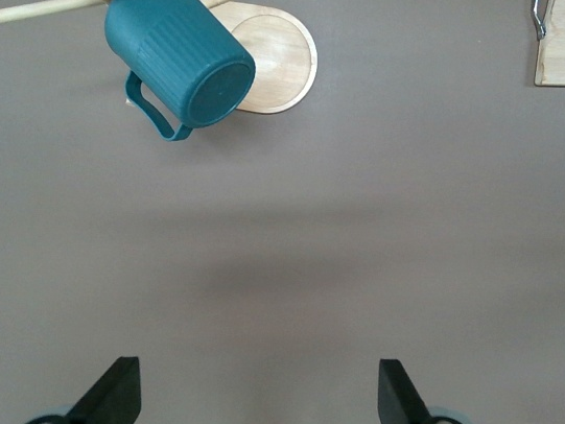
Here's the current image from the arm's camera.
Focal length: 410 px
Input: How far does the camera sit from the spot at pixel <67, 36>? A rough figure will do.
Output: 0.54 m.
Input: How far into the scene is the spot at pixel <501, 298>, counting from the camera? A rough figure will do.
Output: 0.63 m.
Input: I'd like the distance from the camera to the spot at pixel <230, 279>. A rough figure will do.
Output: 0.62 m.
Input: Can you tell how far the spot at pixel <102, 345> is from the camera? A rough figure will do.
Output: 0.63 m.
Input: What depth does the camera see the spot at pixel <315, 344> at? A rough figure will do.
Output: 0.64 m.
Input: How far back from the lens is the spot at pixel <243, 363>? A rough figure will do.
Output: 0.65 m.
